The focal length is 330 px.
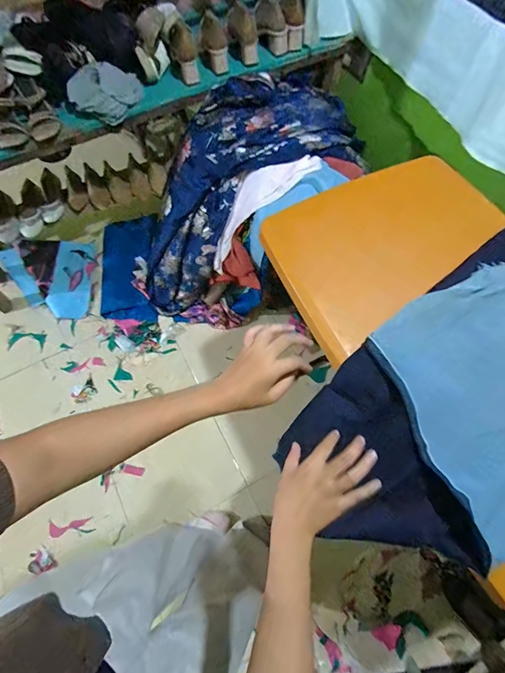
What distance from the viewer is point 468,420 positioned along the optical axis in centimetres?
50.0

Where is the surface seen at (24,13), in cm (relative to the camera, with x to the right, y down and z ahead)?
(-61.9, -87.5, 89.7)

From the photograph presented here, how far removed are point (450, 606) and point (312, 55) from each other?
66.89 inches

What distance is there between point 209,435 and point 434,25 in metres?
1.336

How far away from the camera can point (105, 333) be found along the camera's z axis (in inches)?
52.97

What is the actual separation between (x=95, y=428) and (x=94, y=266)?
132.0cm

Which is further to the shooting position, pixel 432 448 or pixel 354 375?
pixel 354 375

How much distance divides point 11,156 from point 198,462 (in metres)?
1.075

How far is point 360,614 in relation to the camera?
3.184 ft

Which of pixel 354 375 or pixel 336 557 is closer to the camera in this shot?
pixel 354 375

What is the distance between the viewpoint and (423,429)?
0.485 m

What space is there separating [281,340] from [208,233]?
2.437 ft

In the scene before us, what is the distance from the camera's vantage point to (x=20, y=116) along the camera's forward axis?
0.933 metres

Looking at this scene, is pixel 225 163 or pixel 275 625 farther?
pixel 225 163

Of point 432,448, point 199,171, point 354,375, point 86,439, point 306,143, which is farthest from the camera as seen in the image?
point 199,171

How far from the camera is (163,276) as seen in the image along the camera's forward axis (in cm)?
123.9

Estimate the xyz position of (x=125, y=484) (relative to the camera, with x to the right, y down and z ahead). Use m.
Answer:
(-0.432, 0.504, 1.123)

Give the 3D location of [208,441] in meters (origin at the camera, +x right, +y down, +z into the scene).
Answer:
(-0.154, 0.369, 1.163)

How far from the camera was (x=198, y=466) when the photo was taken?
1139mm

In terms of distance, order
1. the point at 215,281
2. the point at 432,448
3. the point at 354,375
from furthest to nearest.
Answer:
the point at 215,281 > the point at 354,375 > the point at 432,448

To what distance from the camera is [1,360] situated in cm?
130.1

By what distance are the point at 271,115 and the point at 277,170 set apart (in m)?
0.217

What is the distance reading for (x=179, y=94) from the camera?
1.015 m
